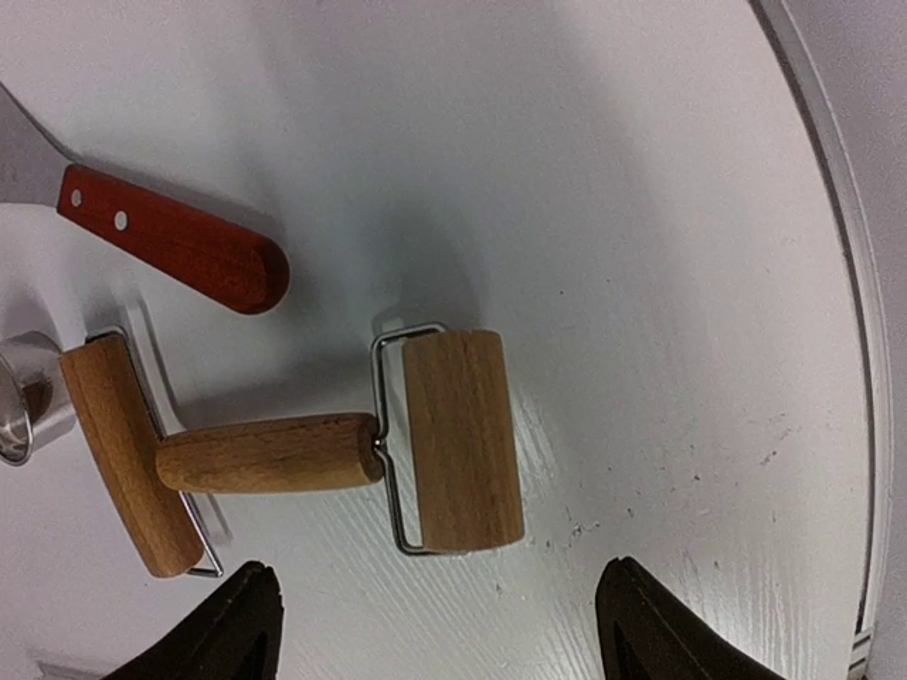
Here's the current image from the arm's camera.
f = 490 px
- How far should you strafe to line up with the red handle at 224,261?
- left by 7.5cm
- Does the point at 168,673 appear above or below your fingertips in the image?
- below
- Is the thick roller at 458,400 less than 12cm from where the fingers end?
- yes
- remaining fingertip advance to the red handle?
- 8.5cm
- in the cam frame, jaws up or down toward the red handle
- up
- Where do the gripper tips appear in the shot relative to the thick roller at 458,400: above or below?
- below
